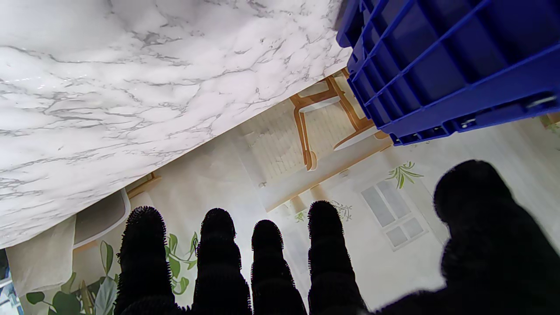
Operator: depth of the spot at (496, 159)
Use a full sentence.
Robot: The camera is separated from the spot at (496, 159) by 608mm.
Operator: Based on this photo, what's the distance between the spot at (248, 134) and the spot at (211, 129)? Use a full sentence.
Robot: The real-world distance between the spot at (248, 134) and the spot at (211, 129) is approximately 150mm.
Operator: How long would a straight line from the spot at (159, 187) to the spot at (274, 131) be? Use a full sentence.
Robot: Measured point to point, the spot at (159, 187) and the spot at (274, 131) are 281mm apart.
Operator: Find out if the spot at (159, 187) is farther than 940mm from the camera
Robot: nope
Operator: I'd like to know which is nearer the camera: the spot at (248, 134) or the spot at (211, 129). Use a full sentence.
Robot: Of the spot at (211, 129) and the spot at (248, 134), the one nearer the lens is the spot at (211, 129).
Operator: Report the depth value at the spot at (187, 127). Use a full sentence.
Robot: Along the camera's viewing axis, the spot at (187, 127) is 342mm out.
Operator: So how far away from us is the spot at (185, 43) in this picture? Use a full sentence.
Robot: The spot at (185, 43) is at a depth of 178mm.
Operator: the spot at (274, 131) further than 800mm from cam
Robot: nope
